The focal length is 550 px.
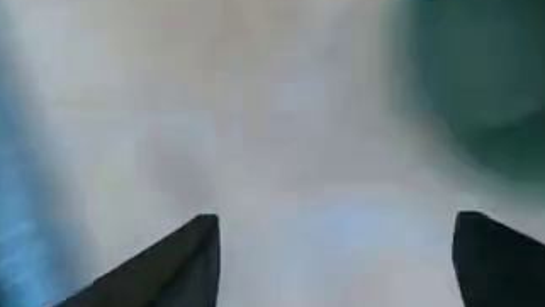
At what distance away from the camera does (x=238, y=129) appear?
24.7cm

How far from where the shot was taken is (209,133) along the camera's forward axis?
250 millimetres

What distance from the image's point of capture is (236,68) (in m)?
0.243

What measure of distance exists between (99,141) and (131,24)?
5.6cm

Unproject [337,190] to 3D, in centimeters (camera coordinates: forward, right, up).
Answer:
(24.3, 2.9, -1.6)

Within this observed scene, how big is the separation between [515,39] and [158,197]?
0.562 feet

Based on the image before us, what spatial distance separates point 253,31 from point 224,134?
0.048m

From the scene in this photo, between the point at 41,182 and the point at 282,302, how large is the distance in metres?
0.129

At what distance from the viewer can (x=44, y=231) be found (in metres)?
0.273

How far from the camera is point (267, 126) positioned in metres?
0.245

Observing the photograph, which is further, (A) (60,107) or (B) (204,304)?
(A) (60,107)

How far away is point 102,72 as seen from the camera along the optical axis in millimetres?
256

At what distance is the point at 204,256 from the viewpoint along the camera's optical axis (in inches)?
3.36

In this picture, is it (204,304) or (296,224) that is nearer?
(204,304)

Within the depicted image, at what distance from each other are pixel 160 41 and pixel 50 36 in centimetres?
5.4

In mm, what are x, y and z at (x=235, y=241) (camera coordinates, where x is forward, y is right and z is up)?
(256, -17, -41)

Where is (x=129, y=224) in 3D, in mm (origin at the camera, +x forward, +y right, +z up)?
(264, -67, -34)

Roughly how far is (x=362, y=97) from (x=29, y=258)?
180mm

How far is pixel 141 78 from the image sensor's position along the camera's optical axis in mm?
252

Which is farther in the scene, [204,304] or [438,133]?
[438,133]

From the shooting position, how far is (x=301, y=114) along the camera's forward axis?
0.241m
